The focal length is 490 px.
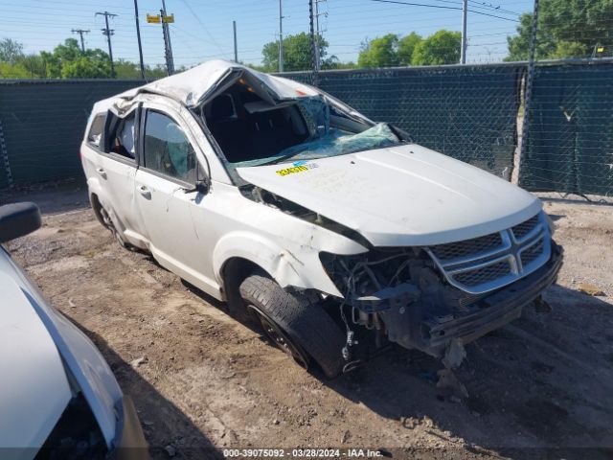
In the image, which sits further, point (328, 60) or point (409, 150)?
point (328, 60)

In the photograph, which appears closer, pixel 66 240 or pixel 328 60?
pixel 66 240

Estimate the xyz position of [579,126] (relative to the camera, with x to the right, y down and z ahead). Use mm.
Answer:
(3839, -1459, 6902)

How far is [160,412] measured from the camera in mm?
3094

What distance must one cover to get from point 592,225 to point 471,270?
13.9 ft

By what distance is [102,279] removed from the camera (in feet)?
17.0

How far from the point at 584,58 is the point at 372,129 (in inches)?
163

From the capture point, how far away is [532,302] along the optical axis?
11.1 feet

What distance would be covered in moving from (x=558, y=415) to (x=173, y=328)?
2875 millimetres

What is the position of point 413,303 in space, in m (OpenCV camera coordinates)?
(0.61, 0.42, 2.79)

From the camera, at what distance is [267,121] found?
193 inches

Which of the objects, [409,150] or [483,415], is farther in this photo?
[409,150]

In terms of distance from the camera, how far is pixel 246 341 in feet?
12.6

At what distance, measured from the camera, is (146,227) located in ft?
14.7

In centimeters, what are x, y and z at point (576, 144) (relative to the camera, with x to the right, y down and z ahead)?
(384, -122, 701)

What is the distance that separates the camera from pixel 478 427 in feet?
9.45

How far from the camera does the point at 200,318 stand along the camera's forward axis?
4223mm

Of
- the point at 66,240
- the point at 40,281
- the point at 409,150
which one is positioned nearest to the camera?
the point at 409,150

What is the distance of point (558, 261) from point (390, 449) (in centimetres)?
174

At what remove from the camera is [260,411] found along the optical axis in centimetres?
308

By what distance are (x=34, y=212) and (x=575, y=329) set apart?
3.90 meters

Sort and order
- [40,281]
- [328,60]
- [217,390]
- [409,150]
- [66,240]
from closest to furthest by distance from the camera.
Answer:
[217,390] < [409,150] < [40,281] < [66,240] < [328,60]

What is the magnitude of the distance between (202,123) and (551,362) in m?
3.11
